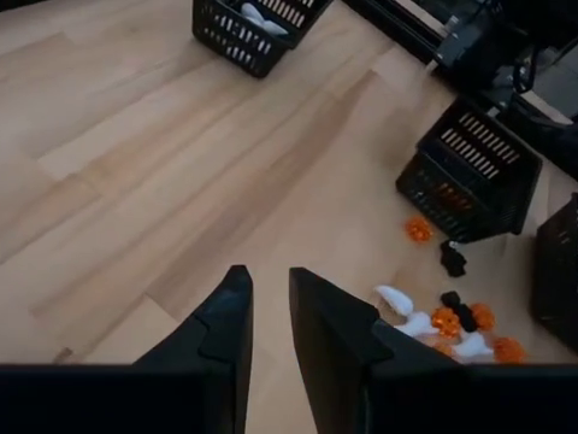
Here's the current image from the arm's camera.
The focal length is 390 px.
Q1. Would the orange pumpkin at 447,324 mostly fit inside a crop of the image's left half?
(A) yes
(B) no
A1. B

Q2. Which image half, right or left, should the arm drop a lid in so it shares a side with the top bin at 471,172?
(A) left
(B) right
A2. B

Q3. Shifting the gripper to the camera's right: is that moving closer to the orange pumpkin?
(A) yes
(B) no
A3. A

